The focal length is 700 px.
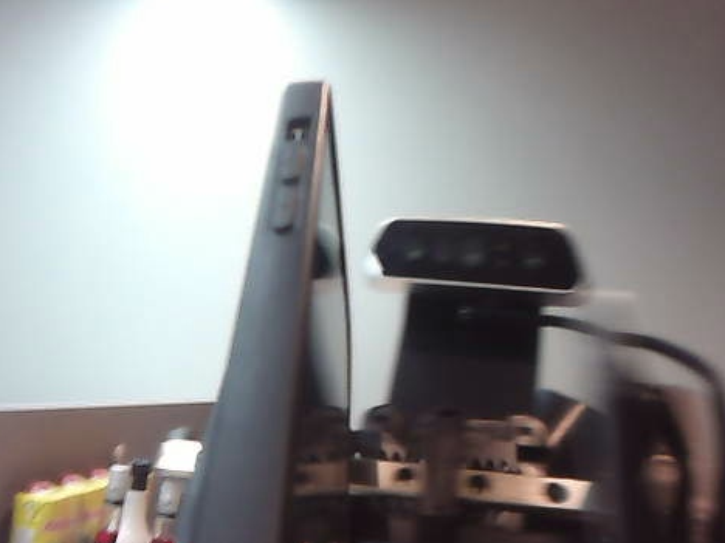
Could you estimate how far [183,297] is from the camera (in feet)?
7.09

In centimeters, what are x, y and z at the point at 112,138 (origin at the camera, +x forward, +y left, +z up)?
(228.8, 80.5, 42.8)

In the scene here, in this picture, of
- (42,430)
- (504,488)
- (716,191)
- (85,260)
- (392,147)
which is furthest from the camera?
(85,260)

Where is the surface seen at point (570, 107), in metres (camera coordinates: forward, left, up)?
(1.965, -0.571, 0.449)

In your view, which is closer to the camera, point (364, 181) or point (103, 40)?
point (364, 181)

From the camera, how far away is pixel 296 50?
217.9cm

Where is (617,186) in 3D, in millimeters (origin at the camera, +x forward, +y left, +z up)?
(1907, -681, 227)

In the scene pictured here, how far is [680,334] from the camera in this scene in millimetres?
1824

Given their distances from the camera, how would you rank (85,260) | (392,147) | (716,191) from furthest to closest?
(85,260), (392,147), (716,191)

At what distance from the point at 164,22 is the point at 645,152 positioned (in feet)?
4.97

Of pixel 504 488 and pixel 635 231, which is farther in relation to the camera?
pixel 635 231

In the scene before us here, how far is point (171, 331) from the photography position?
7.071ft

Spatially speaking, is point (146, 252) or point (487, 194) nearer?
point (487, 194)

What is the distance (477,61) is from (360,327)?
32.79 inches

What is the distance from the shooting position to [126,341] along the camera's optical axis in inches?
86.16

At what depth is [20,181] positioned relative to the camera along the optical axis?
7.706ft

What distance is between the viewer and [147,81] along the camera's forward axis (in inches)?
89.87

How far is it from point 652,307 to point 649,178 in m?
0.34

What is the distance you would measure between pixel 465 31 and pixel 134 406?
140.4 centimetres

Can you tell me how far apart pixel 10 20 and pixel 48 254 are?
32.47 inches

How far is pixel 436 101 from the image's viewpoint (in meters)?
2.06

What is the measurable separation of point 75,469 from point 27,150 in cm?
154.8

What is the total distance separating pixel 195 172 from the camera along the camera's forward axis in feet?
7.24
